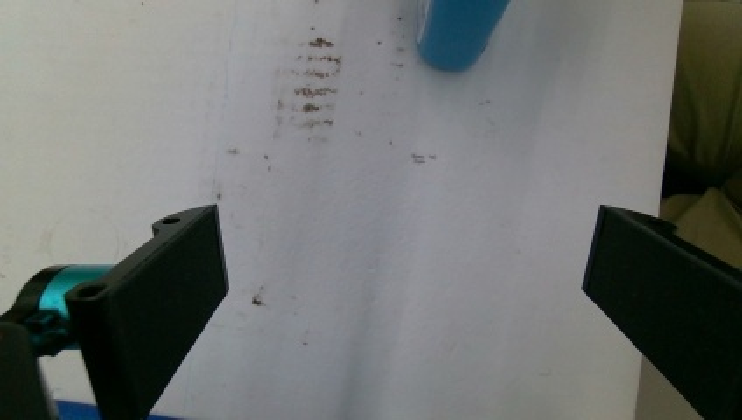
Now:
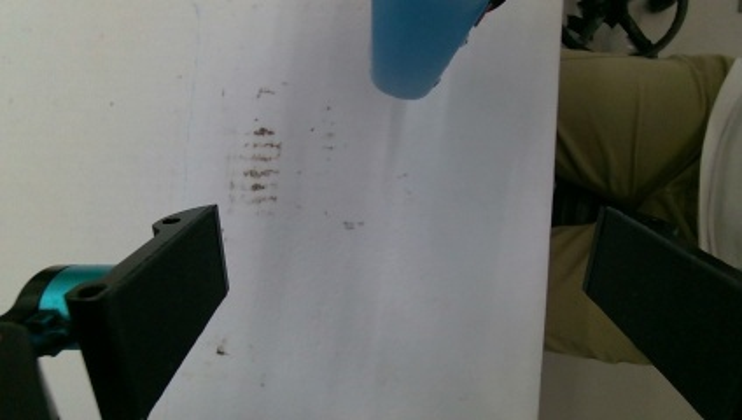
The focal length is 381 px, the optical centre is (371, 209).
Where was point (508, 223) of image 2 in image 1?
[611, 165]
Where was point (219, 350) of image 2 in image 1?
[255, 300]
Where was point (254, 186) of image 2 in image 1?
[306, 106]
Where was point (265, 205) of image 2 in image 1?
[318, 130]
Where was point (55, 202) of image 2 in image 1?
[72, 116]
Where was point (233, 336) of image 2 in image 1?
[273, 284]
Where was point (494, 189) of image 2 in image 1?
[596, 124]
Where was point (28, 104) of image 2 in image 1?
out of view
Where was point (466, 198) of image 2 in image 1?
[561, 133]
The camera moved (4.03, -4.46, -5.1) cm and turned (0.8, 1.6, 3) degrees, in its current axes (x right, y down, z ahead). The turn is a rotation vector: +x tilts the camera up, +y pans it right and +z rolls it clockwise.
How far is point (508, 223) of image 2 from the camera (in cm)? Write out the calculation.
Same point in image 1: (611, 165)
Lens distortion: small
Without the rotation = (611, 165) rotated by (-0.8, -1.6, -3) degrees = (594, 159)
Parallax in x = 594 - 508 = 86 px
Pixels from centre = 594 - 371 = 223 px
Depth = (focal length * move right - pixels from centre * move ahead) / parallax = (381 * 4.03 - 223 * (-5.1)) / 86 = (1535.43 - (-1137.3)) / 86 = 2672.73 / 86 = 31.1 cm
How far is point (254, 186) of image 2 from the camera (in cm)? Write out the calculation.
Same point in image 1: (306, 106)
Lens distortion: small
Without the rotation = (306, 106) rotated by (-0.8, -1.6, -3) degrees = (290, 115)
Parallax in y = 115 - 186 = -71 px
Pixels from centre = 115 - 209 = -94 px
Depth = (focal length * move down - pixels from centre * move ahead) / parallax = (381 * (-4.46) - (-94) * (-5.1)) / (-71) = (-1699.26 - 479.4) / (-71) = -2178.66 / (-71) = 30.7 cm
